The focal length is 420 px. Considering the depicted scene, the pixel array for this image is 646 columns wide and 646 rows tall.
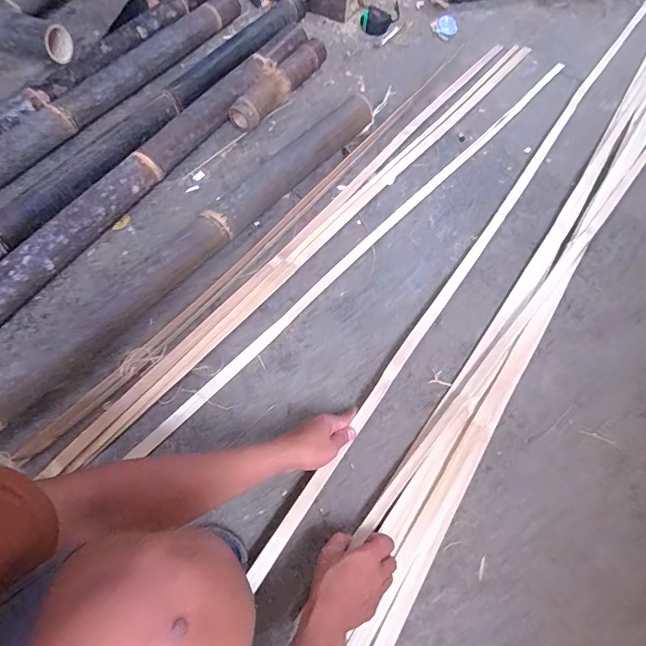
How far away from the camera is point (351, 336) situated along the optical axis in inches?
30.24

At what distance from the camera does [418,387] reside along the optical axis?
720 millimetres

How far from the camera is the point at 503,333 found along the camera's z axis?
0.741 m

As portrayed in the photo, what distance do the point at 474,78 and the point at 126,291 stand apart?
3.448 feet

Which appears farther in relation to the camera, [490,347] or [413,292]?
[413,292]

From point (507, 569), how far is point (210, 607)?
0.529 meters

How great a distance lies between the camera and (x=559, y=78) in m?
1.130

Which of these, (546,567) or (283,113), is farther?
(283,113)

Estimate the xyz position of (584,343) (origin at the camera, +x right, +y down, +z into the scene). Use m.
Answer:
(0.475, 0.037, 0.759)

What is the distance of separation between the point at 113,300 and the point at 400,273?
1.745 ft

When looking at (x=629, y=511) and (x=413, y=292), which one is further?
(x=413, y=292)

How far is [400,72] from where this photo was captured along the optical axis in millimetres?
1145

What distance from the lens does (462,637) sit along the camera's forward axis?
55.7cm

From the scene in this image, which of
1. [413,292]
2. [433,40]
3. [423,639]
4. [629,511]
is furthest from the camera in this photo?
[433,40]

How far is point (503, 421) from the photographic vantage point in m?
0.706

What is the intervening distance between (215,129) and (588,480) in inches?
41.02

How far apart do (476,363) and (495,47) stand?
3.295ft

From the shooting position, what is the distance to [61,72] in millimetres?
1030

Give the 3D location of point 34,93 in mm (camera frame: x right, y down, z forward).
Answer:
(-670, -532, 967)

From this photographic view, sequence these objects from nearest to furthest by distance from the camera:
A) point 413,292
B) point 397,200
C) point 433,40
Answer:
point 413,292
point 397,200
point 433,40

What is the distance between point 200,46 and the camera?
1.180 meters

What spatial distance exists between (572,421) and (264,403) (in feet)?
1.664

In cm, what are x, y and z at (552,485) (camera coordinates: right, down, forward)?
(35.4, 25.1, 64.4)
